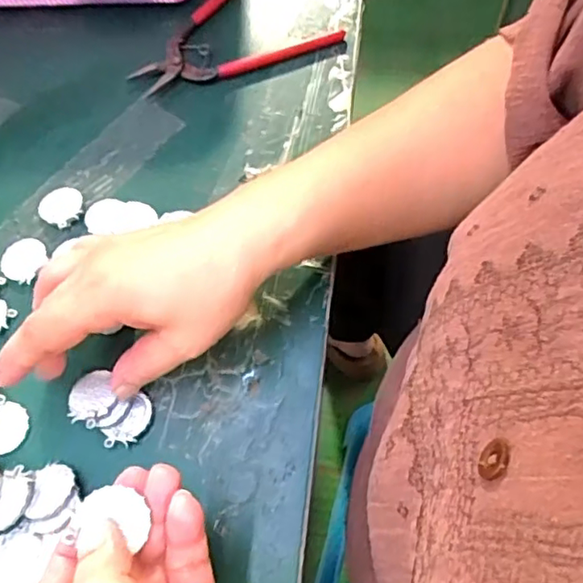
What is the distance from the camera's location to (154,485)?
9.31 inches

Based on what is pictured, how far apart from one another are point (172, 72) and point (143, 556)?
0.319 meters

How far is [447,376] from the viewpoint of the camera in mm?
214

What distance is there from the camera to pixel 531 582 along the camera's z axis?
0.493 feet

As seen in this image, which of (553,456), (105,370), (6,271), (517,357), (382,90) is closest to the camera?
(553,456)

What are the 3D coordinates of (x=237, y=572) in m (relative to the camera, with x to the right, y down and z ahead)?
(-0.025, 0.135, 0.286)

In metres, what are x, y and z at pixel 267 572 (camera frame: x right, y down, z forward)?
(-0.011, 0.135, 0.284)

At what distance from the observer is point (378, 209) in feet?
0.983

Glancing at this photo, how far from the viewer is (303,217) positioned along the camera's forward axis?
27.9 cm

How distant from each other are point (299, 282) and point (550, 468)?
208 mm

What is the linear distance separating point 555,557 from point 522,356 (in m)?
0.059

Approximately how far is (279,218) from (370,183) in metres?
0.051

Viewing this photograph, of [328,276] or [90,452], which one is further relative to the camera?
[328,276]

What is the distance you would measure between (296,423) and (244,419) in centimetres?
2.8

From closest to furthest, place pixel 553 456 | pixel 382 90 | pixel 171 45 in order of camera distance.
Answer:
pixel 553 456
pixel 171 45
pixel 382 90

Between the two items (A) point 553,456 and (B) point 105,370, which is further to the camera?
(B) point 105,370

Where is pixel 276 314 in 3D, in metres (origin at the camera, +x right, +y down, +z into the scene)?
(-0.008, 0.013, 0.341)

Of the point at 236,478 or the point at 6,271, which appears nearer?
the point at 236,478

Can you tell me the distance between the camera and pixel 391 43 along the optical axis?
1487mm

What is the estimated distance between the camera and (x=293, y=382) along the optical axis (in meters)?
0.323

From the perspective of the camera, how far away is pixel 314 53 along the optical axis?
42.1 centimetres

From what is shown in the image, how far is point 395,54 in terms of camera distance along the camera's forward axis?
1.508m

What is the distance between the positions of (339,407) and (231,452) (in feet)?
2.496
